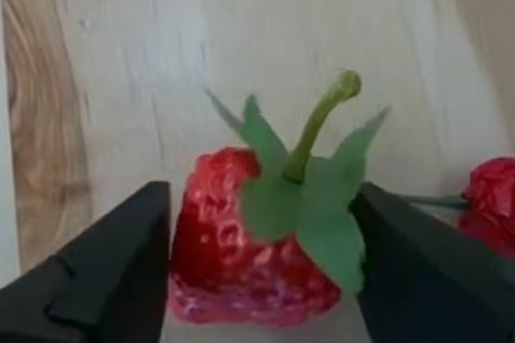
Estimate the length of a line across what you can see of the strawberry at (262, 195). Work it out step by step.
True size ≈ 2.8 cm
Edges: (186, 185), (348, 207)
Size in pixels = √((348 - 186)² + (207 - 185)²) = 163 px
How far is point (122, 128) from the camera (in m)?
0.117
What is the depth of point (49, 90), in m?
0.119
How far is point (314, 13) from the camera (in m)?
0.123
